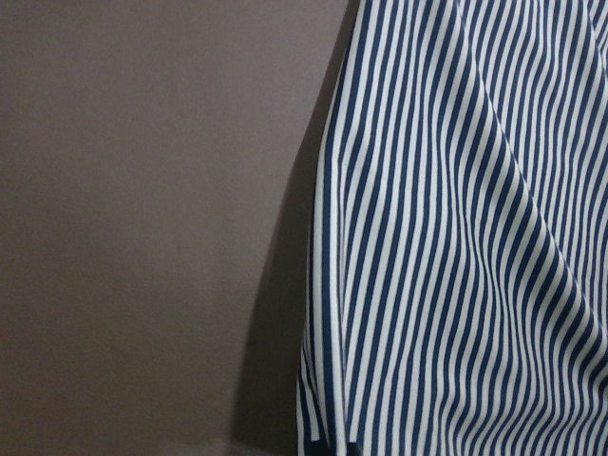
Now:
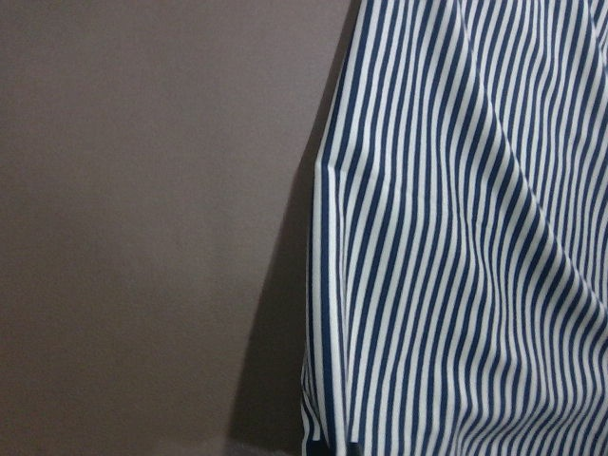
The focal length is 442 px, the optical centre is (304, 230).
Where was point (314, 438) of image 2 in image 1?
on the gripper
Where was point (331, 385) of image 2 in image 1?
moved
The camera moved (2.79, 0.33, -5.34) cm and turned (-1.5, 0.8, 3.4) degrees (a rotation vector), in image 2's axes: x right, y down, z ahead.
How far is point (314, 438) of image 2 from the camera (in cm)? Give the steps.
Same point in image 1: it moves with the camera, so can't triangulate
Depth by eye ≈ 17.6 cm
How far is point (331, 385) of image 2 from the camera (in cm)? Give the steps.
Same point in image 1: it moved, so can't triangulate
Depth by eye ≈ 17.5 cm
